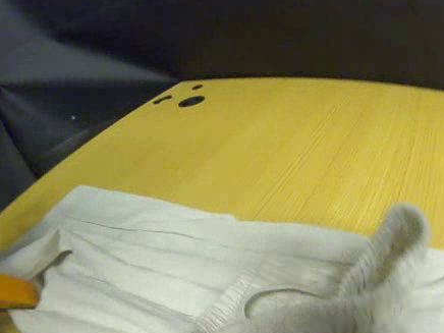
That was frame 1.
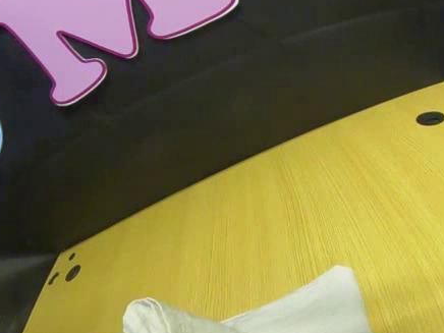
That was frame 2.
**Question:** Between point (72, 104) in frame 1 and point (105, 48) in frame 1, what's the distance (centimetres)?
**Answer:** around 20.3 centimeters

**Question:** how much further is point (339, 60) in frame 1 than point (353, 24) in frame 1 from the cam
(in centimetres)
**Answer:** around 7.2 centimeters

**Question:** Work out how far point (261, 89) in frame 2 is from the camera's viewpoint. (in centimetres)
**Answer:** around 61.8 centimeters

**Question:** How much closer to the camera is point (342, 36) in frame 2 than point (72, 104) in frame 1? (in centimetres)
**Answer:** 27.5 centimeters

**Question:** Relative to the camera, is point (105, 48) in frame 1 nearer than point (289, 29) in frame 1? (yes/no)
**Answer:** no

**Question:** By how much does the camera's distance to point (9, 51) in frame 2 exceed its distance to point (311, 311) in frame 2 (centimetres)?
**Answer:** around 16.3 centimeters

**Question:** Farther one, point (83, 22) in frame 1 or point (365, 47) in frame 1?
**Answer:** point (83, 22) in frame 1

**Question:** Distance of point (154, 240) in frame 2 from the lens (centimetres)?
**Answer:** around 64.4 centimeters

